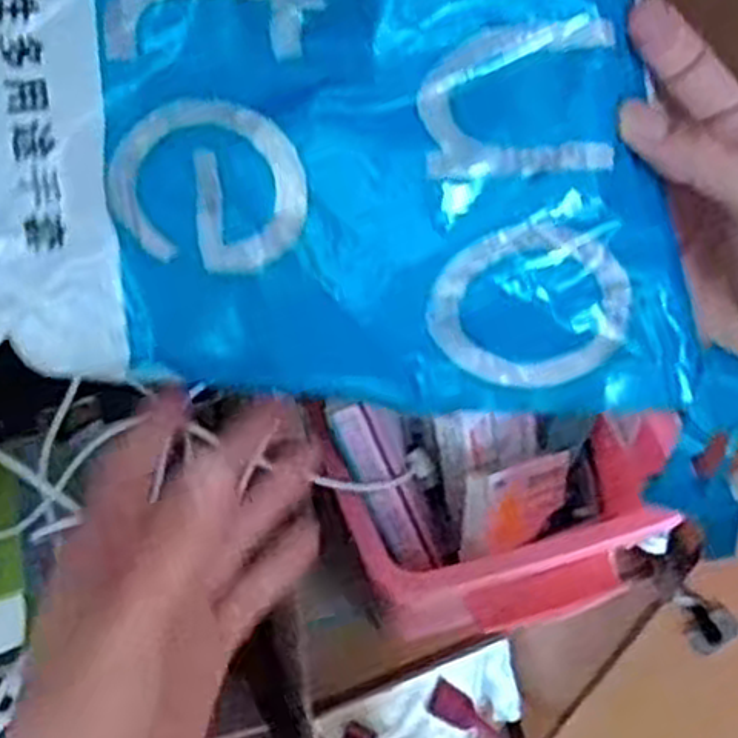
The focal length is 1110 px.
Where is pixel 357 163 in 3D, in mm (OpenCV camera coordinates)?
(-4, -61, 334)

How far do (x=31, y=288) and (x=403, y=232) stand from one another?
0.120 metres

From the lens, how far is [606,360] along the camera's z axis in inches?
13.94

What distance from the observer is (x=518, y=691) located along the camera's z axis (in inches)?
40.36

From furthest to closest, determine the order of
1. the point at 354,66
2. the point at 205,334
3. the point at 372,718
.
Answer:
the point at 372,718 → the point at 205,334 → the point at 354,66

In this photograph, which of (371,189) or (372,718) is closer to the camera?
(371,189)

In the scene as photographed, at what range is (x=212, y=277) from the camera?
35.5cm

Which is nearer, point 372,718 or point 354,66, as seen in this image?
point 354,66

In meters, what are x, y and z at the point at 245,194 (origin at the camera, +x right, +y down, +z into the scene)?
(-0.038, -0.053, 0.341)

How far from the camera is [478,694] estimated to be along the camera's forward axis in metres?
1.028

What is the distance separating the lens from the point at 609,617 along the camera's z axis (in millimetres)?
966

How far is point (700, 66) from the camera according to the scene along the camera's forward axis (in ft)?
1.239

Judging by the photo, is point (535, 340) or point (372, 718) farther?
point (372, 718)

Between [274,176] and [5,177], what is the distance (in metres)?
0.086

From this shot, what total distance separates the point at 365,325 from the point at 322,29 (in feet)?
0.291

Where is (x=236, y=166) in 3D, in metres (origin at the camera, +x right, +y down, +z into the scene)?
(-0.040, -0.061, 0.339)

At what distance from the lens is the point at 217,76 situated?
338mm

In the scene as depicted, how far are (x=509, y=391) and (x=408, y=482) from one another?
269 millimetres

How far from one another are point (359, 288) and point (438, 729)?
65.8 centimetres

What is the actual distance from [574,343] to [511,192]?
5.2 cm

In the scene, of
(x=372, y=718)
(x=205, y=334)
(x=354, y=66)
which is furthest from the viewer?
(x=372, y=718)

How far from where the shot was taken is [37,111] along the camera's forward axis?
13.47 inches

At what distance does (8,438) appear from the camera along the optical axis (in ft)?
1.856
